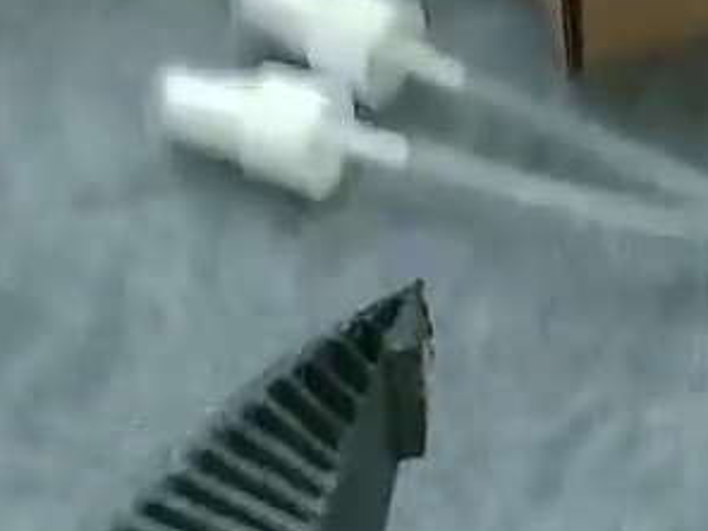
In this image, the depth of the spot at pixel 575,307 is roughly 21.7 centimeters.
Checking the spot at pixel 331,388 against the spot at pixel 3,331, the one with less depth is the spot at pixel 331,388.
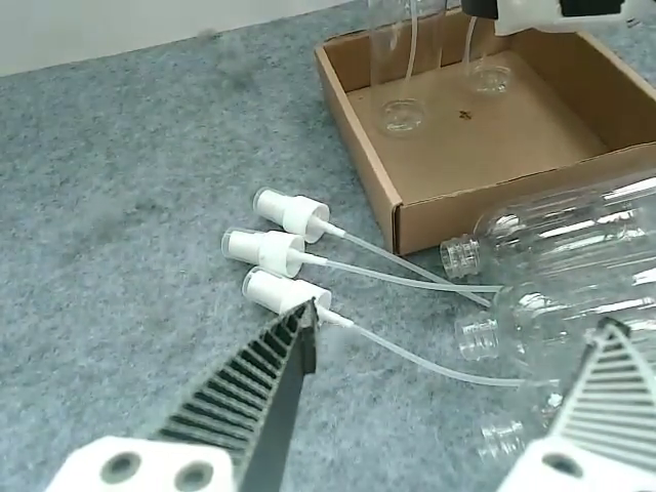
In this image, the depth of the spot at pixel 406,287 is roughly 23.5 centimeters.
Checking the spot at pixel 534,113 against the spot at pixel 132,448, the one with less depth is the spot at pixel 132,448.
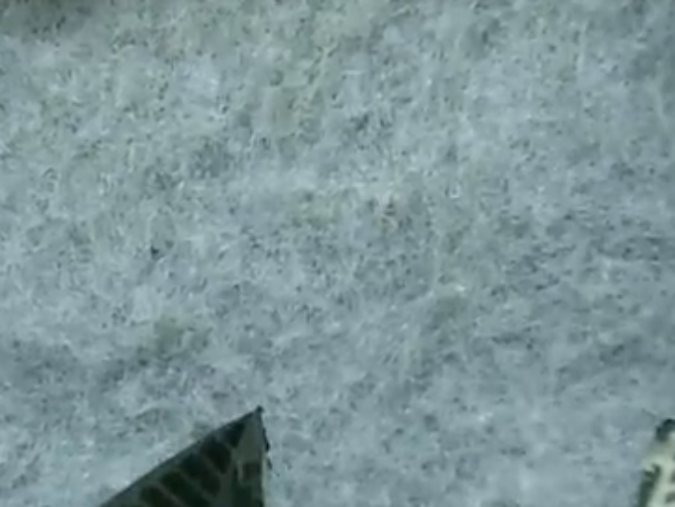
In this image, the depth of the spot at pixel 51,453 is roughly 15.2 centimeters.
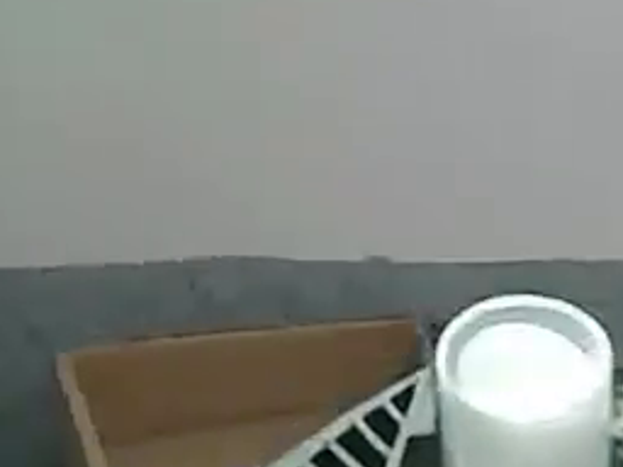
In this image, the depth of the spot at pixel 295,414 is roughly 43.4 centimeters.
